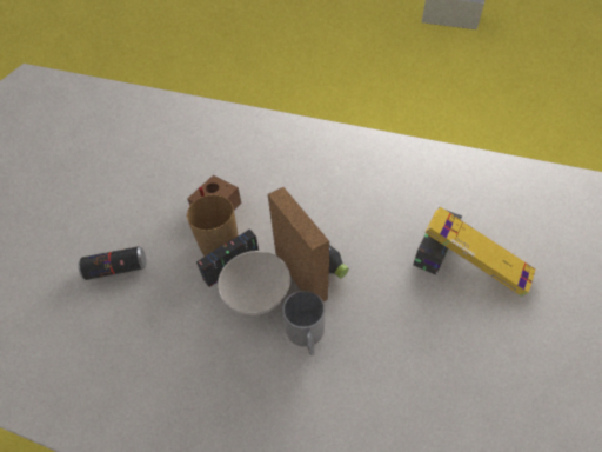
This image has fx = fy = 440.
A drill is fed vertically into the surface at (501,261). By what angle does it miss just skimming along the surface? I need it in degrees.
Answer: 71
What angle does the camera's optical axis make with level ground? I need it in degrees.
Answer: 51
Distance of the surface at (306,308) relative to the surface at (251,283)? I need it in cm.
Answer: 14.1
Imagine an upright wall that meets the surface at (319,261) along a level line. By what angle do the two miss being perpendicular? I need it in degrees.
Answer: 90
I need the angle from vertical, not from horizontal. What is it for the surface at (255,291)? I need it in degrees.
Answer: 90
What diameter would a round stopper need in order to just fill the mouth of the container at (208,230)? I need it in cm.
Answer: 9.8
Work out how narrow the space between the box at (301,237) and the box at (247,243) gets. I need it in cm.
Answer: 3.7
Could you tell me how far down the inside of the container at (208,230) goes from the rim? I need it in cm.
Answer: 11.9
